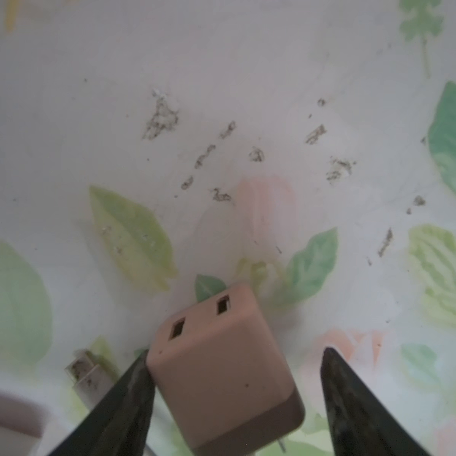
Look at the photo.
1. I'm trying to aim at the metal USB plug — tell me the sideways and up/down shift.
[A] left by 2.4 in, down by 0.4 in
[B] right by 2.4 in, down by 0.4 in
[A]
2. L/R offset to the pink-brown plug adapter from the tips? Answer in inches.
Left by 0.2 in.
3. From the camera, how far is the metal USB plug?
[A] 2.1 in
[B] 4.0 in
[B]
